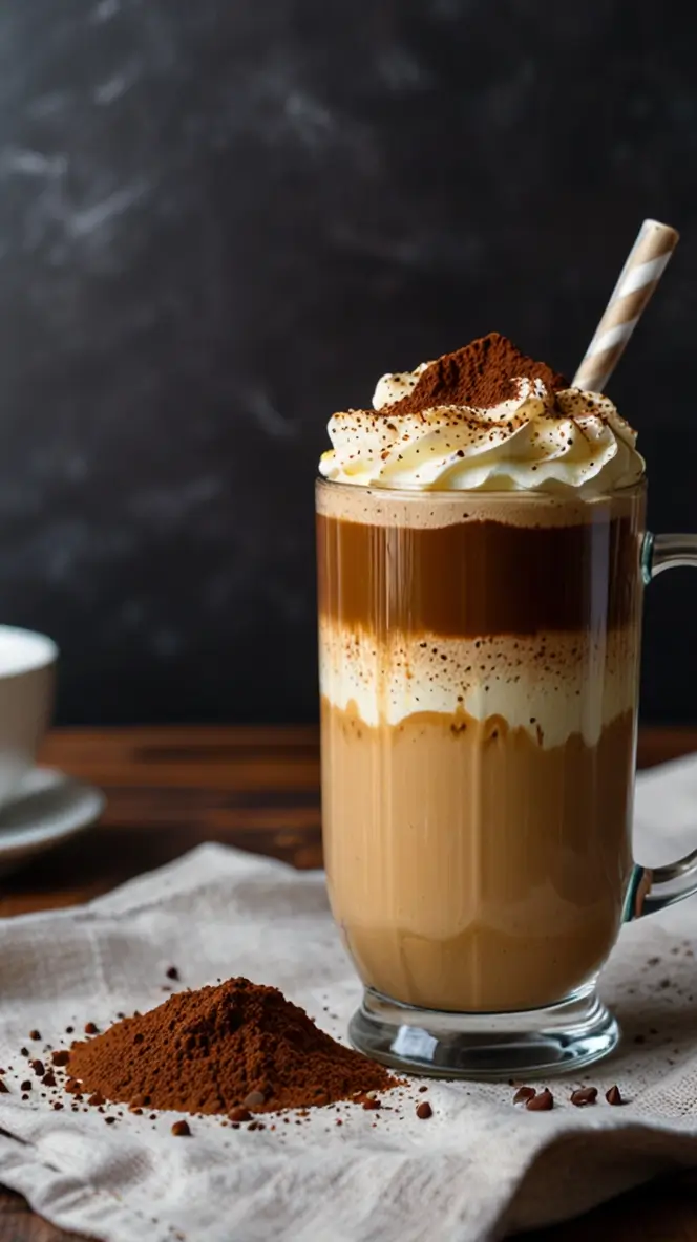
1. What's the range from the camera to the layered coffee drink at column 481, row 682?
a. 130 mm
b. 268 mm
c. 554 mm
c
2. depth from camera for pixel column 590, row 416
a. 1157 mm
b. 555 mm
b
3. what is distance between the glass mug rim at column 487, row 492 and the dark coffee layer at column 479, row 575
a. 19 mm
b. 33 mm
a
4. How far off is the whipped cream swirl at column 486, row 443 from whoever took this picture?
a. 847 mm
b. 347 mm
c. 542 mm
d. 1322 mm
c
